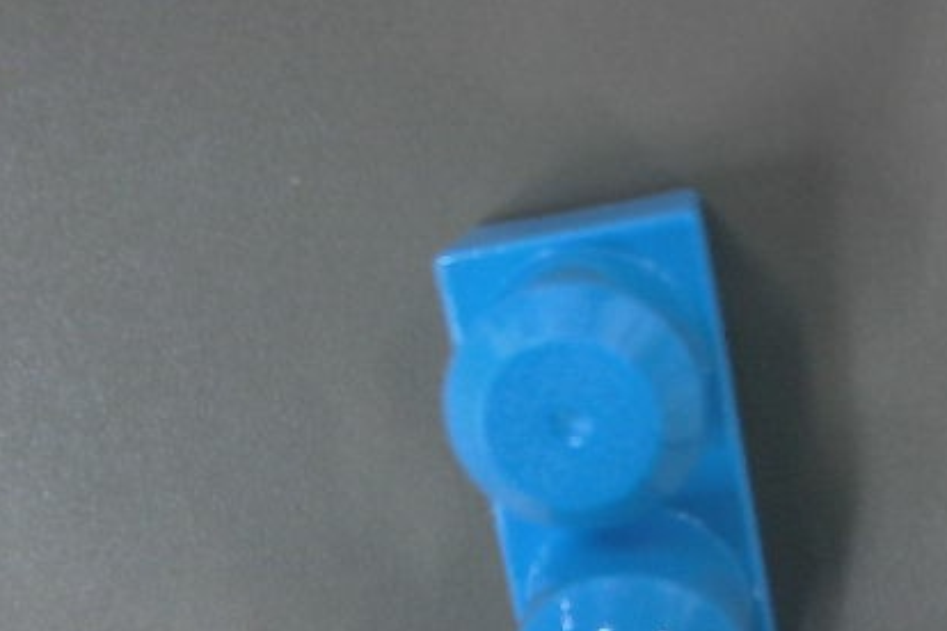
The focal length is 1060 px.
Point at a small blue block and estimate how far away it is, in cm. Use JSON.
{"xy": [586, 392], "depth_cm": 8.4}
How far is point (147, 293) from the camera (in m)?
0.13
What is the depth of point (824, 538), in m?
0.12
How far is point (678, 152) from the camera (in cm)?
11.6
